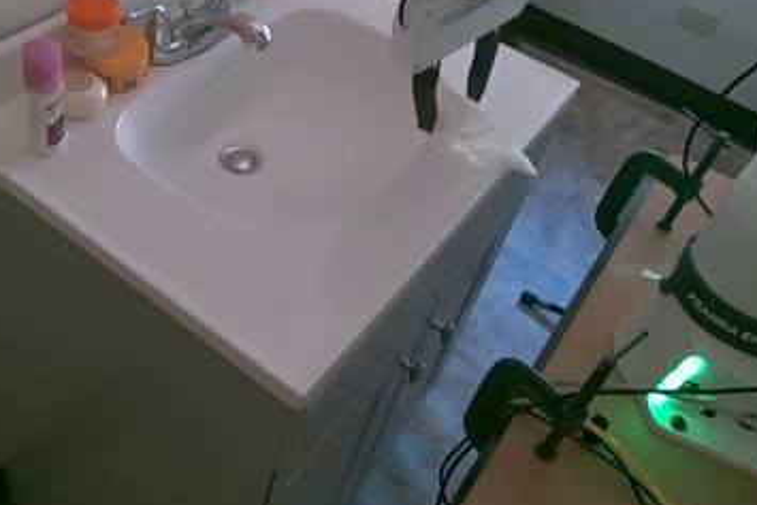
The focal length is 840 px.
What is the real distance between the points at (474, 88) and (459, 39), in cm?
11.7
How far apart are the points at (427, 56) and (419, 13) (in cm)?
5.3
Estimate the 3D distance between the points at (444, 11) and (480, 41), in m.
0.120
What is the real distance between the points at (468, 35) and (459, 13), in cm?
3.3
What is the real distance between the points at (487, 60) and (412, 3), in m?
0.177
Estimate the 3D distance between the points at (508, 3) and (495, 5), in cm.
2.5
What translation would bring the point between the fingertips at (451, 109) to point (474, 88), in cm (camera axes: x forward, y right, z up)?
1.3, 3.0, 2.6
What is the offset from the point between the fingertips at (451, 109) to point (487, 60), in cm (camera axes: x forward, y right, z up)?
-1.4, 3.8, 5.5
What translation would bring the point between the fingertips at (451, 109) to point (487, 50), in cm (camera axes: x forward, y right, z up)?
-2.5, 3.5, 6.5
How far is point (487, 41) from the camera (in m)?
0.932
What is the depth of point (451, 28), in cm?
85.4
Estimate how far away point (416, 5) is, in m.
0.812
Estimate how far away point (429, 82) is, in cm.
88.5
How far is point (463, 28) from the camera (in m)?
0.870
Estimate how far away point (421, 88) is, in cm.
90.2
